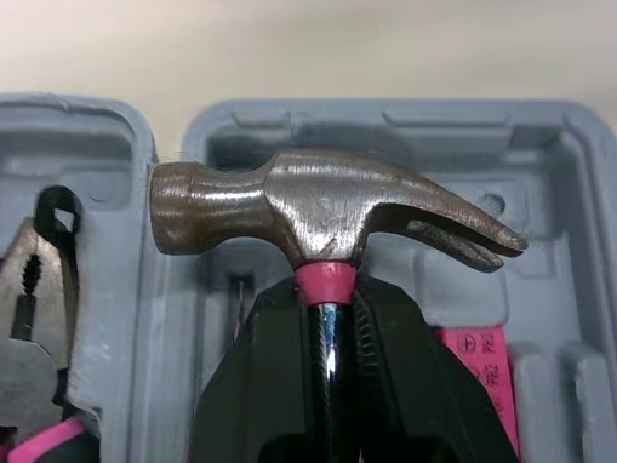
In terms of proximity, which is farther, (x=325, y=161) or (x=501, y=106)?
(x=501, y=106)

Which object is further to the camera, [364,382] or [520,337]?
[520,337]

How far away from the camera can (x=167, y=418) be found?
11.1 cm

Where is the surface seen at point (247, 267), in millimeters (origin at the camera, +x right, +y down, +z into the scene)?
(-17, 10, 128)

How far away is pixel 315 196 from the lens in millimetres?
95

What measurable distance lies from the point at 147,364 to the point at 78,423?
0.023 metres

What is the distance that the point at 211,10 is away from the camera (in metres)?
0.166

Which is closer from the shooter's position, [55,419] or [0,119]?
[55,419]

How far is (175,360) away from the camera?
0.377ft

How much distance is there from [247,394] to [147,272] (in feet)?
0.231

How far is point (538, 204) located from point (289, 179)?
8.3 cm

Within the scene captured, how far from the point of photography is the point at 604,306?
0.399 ft

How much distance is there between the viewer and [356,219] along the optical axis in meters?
0.094

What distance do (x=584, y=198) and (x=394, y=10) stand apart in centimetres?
8.8

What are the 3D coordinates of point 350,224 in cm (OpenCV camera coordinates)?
(0.8, -0.1, 9.4)

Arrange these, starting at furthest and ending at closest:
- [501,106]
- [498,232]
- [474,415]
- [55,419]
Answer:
1. [501,106]
2. [55,419]
3. [498,232]
4. [474,415]

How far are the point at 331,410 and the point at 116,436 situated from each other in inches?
2.52

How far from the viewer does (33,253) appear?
0.403ft

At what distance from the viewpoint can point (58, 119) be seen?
13.7cm

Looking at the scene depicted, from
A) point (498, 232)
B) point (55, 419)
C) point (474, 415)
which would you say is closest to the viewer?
point (474, 415)

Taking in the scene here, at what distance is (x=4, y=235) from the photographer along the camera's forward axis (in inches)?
5.33

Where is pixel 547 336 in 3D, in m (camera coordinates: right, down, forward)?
(0.063, 0.028, 0.127)
